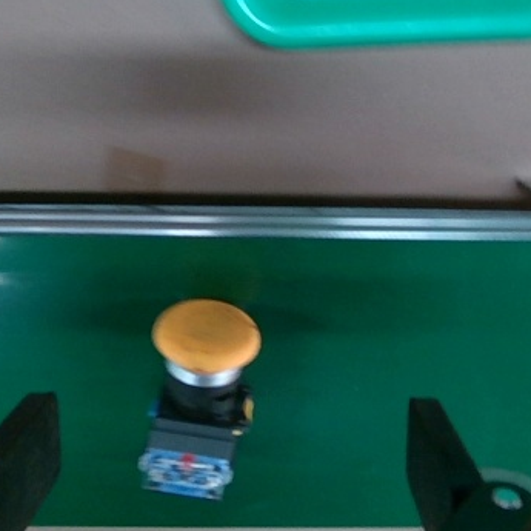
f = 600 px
Would moving the gripper 9 centimetres in its pointing direction leave it still before the yellow button located at x=207, y=336?
no

gripper axis vs the yellow button located at x=207, y=336: inside 4 centimetres?
yes

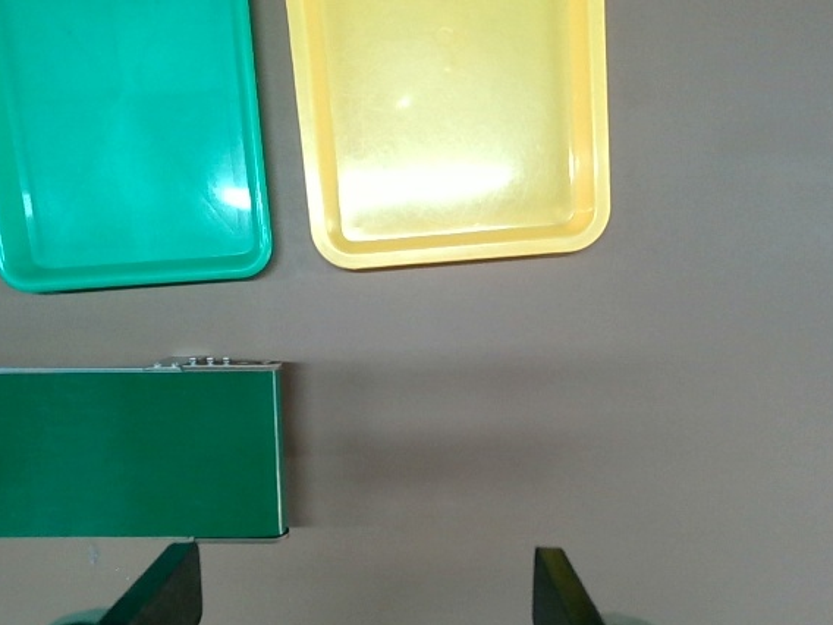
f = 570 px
Would moving the gripper 20 centimetres in its pointing direction leave it still before the yellow tray located at x=453, y=116?
yes

